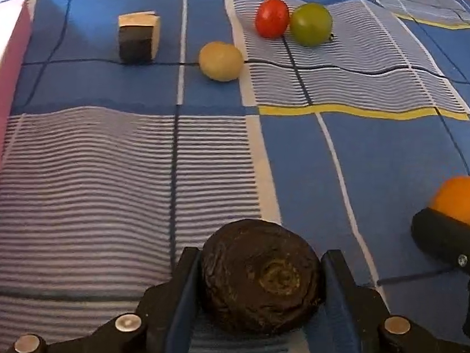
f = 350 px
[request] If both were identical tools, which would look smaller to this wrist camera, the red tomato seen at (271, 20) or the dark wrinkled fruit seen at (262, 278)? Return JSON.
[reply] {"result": "the red tomato"}
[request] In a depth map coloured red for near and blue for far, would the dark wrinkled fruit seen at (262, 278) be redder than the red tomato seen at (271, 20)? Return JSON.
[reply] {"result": "yes"}
